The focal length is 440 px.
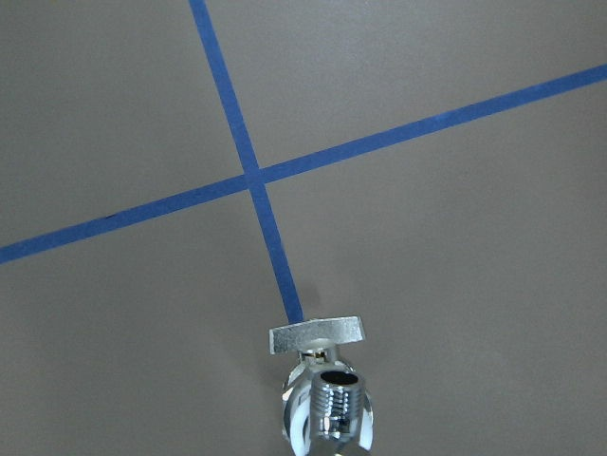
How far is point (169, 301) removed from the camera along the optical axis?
0.272 m

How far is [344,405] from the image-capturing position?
0.537ft

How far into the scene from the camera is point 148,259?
0.899 ft

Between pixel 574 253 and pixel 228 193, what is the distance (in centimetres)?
22.2

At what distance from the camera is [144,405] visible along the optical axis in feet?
0.876

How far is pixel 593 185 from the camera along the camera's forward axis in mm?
279

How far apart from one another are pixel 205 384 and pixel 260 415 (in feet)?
0.127

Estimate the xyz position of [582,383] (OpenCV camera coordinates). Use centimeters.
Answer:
(17.2, 9.7, 26.9)

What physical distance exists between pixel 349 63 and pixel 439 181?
9.6 cm

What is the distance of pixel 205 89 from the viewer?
283mm

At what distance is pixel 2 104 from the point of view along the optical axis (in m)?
0.281

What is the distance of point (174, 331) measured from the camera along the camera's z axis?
0.888ft

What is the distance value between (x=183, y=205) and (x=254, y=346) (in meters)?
0.098

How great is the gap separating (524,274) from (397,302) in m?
0.082

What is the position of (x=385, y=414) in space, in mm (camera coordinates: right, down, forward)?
(50, 115, 267)

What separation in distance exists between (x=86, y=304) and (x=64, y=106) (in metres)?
0.127

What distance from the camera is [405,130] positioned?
0.921ft

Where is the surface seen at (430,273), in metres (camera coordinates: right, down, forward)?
(0.079, 0.029, 0.274)
